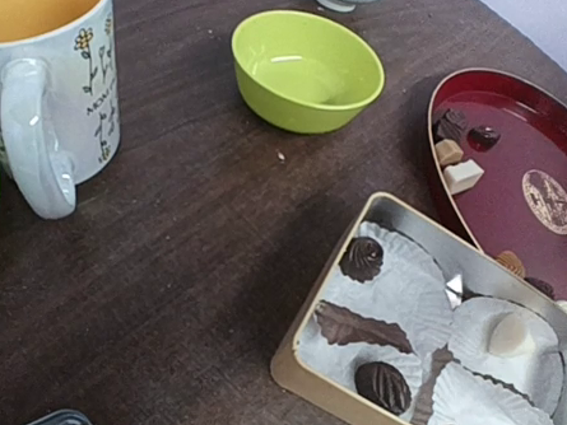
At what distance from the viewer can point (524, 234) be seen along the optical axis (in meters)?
0.323

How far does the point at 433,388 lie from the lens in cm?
22.7

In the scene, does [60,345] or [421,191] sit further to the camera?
[421,191]

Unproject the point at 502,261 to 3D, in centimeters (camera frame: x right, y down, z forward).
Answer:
(15.7, 3.3, 27.9)

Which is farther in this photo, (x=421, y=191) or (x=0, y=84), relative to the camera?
(x=421, y=191)

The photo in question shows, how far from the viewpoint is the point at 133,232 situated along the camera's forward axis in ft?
0.809

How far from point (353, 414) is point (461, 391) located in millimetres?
83

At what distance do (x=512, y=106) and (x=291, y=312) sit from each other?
1.179ft

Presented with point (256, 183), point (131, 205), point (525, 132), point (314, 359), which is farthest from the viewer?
point (525, 132)

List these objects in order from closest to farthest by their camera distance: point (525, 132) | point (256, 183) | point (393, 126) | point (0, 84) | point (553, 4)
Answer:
1. point (0, 84)
2. point (256, 183)
3. point (393, 126)
4. point (525, 132)
5. point (553, 4)

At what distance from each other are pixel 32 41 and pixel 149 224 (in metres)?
0.132

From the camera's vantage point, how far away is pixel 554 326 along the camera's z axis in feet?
0.802

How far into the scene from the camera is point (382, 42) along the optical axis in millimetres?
423

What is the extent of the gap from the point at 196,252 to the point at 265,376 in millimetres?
83

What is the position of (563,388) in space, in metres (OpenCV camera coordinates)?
(0.193, 0.116, 0.233)

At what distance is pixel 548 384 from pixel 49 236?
343 millimetres

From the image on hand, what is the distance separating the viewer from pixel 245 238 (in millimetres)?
262

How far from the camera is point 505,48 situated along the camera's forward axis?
1.666ft

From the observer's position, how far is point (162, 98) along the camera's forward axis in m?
0.308

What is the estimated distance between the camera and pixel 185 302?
0.232m

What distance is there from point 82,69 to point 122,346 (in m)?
0.143

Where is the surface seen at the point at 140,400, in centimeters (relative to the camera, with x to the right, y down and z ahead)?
(-7.3, 9.7, 19.8)
